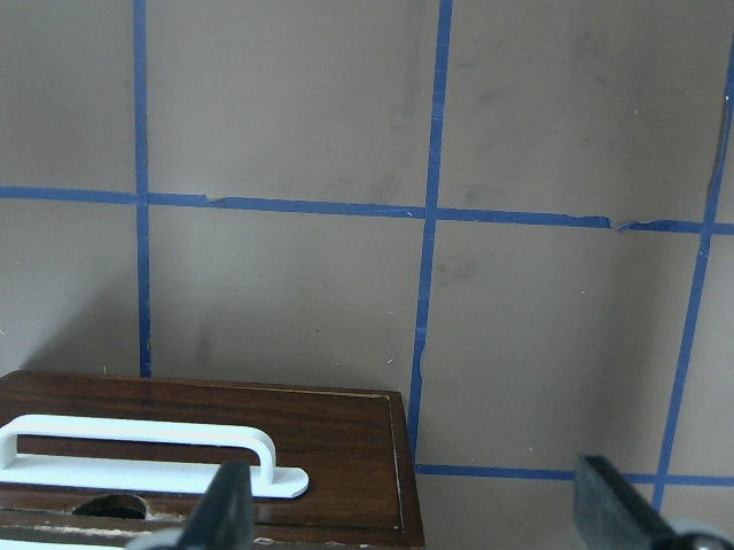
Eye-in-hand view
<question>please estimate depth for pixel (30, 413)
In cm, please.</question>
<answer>40.1</answer>
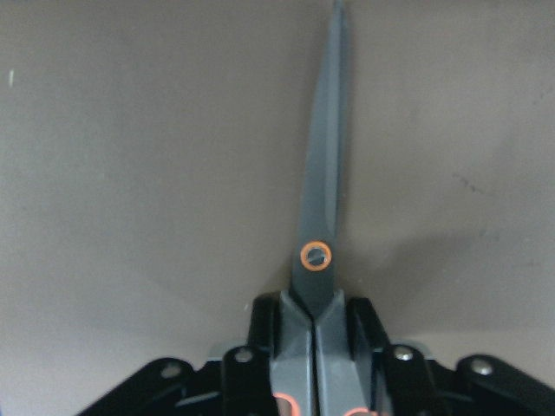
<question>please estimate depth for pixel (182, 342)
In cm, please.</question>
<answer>15.9</answer>
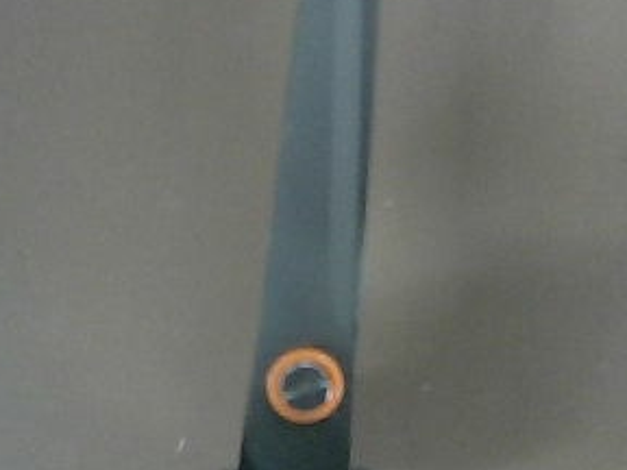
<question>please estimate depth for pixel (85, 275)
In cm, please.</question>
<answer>17.3</answer>
